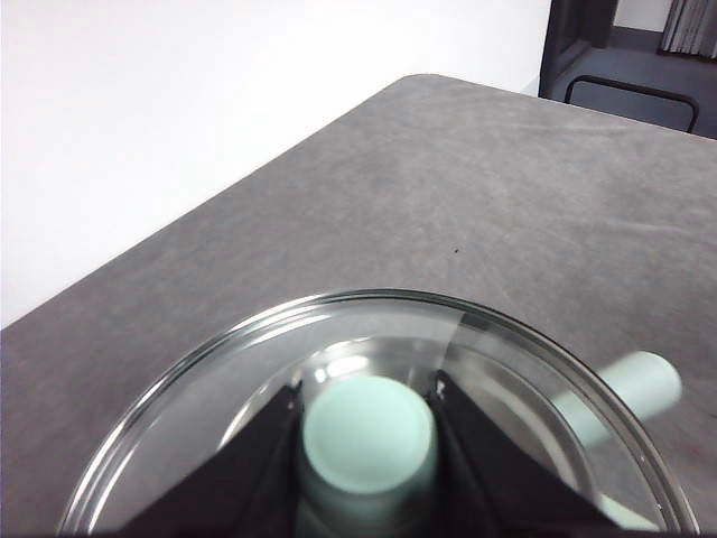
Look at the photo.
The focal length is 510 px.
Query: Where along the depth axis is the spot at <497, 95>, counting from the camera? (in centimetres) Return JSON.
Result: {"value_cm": 76.3}
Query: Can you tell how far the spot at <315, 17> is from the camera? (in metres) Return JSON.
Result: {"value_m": 0.628}
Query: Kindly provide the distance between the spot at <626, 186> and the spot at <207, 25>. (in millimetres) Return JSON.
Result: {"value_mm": 485}
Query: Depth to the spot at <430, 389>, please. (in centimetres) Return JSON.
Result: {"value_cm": 11.7}
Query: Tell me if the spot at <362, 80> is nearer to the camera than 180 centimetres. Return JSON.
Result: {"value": true}
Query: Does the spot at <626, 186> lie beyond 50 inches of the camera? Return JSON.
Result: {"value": false}
